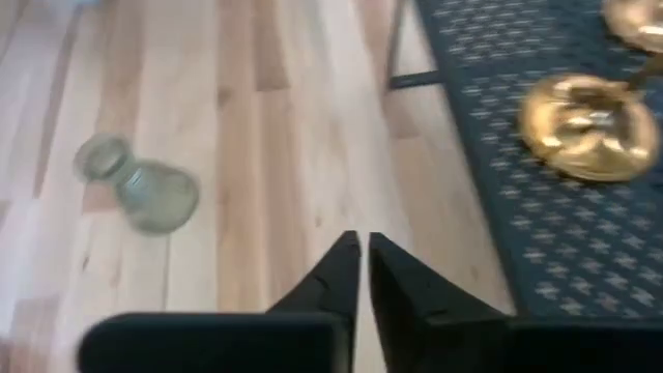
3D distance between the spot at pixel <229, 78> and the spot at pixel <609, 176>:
350 millimeters
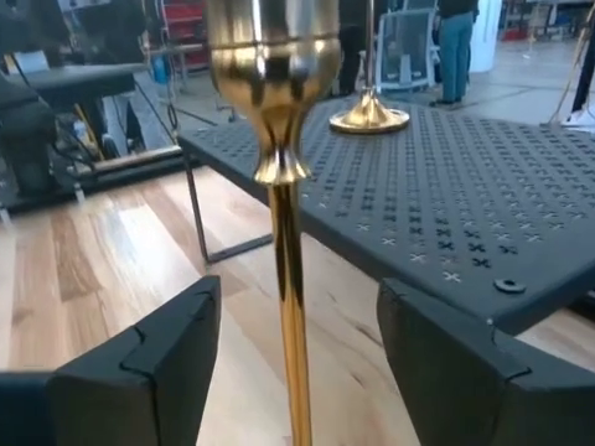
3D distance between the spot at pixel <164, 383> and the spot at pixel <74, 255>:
450 millimeters
